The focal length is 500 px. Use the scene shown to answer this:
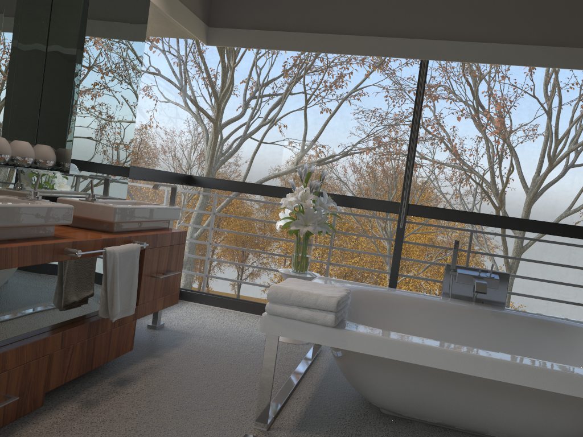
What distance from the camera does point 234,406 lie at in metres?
2.39

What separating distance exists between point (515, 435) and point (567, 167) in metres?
15.8

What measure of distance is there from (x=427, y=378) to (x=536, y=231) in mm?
1952

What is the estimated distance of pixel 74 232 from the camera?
8.12ft

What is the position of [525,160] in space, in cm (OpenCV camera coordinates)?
(247, -56, 534)

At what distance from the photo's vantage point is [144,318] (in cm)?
365

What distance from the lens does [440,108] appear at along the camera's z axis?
18.7 ft

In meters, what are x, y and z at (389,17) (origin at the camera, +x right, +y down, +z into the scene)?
(0.75, -1.51, 3.90)

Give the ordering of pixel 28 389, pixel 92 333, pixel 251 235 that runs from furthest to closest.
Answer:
pixel 251 235 → pixel 92 333 → pixel 28 389

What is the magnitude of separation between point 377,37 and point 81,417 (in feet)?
10.7

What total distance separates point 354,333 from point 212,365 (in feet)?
3.76

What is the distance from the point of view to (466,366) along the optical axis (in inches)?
78.4

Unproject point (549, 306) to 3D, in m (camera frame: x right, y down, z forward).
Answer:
(2.57, 0.93, 5.02)

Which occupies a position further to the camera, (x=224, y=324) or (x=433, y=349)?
(x=224, y=324)

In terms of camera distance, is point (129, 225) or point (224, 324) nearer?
point (129, 225)

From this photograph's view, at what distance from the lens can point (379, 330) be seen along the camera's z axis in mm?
2161

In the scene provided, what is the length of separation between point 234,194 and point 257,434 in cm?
1537

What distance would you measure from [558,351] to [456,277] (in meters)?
0.70

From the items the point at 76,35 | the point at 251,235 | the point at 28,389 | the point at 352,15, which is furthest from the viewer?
the point at 251,235

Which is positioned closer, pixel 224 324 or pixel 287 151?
pixel 224 324

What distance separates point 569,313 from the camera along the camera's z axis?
500 centimetres

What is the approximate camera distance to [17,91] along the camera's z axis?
8.68 ft

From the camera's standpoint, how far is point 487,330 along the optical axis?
3.02 m
